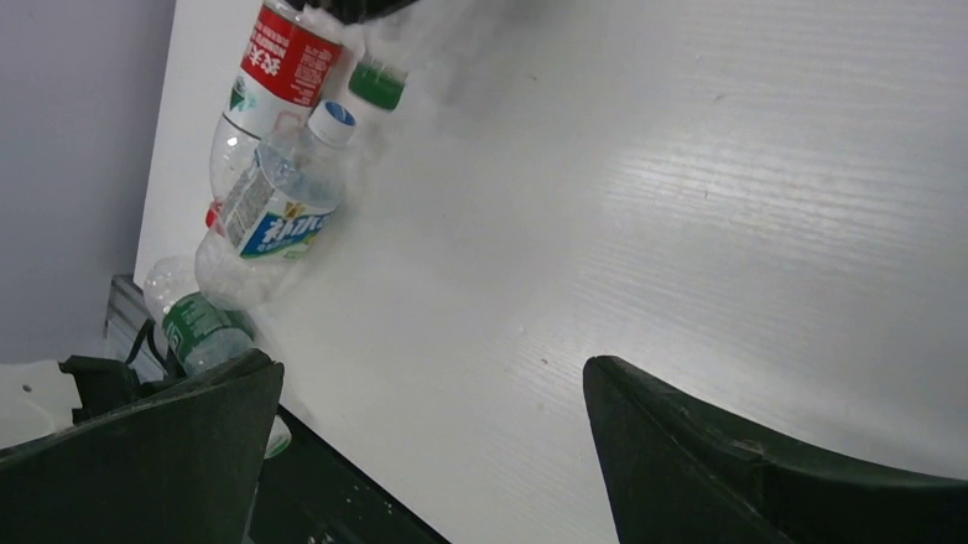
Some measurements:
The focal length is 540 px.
**Question:** Which direction, left or right, do you sweep the white cap @ (332, 123) to get it closer to the gripper, as the camera sees it?
**Answer:** right

**Question:** To push the bottle @ (280, 203) off the farther of the photo's left and right edges, which side of it do I poke, left or right?
**Answer:** left

